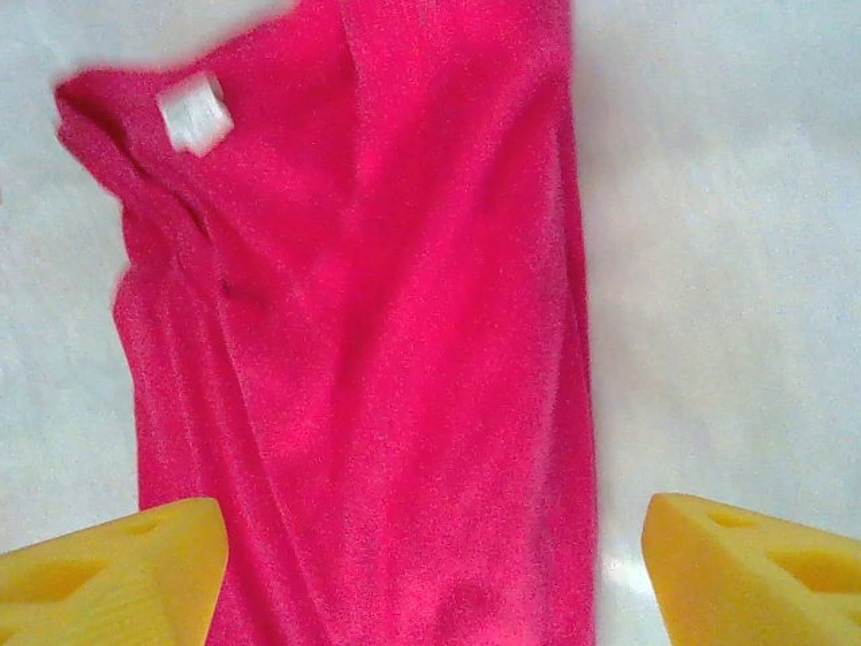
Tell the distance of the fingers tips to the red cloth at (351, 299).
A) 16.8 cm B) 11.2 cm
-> B
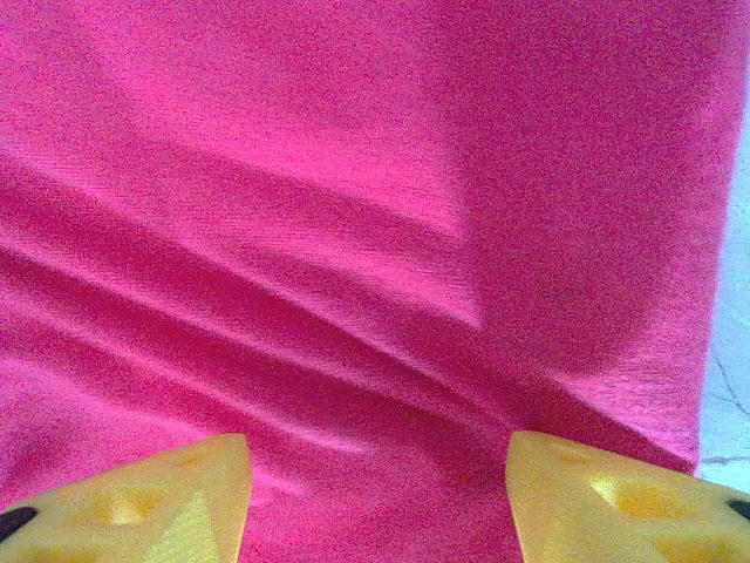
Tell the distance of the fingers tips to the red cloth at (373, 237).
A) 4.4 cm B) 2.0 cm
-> A
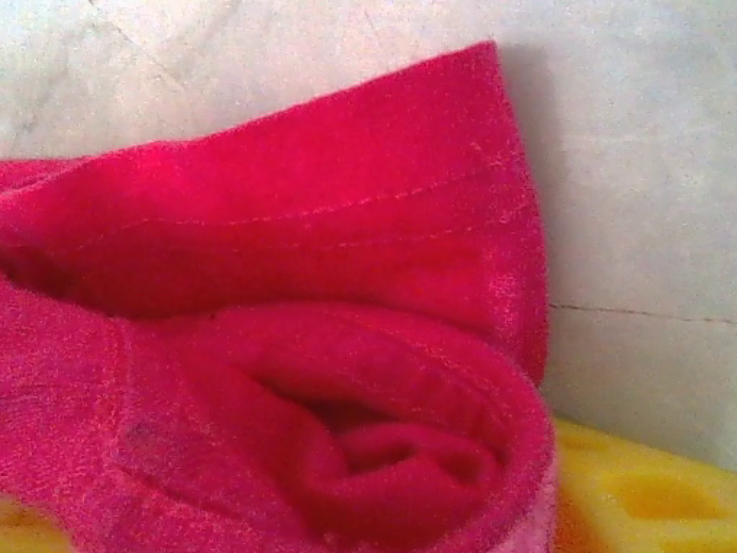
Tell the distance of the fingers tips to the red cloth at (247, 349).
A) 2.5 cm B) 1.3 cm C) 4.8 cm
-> A
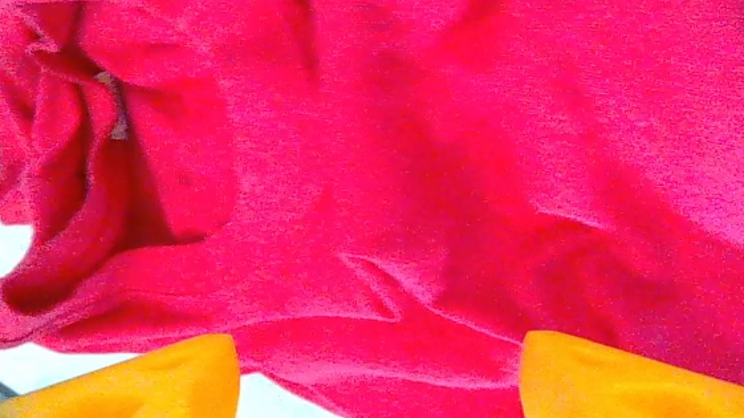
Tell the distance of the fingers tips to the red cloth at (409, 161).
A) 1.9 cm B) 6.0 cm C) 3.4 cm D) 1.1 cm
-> B
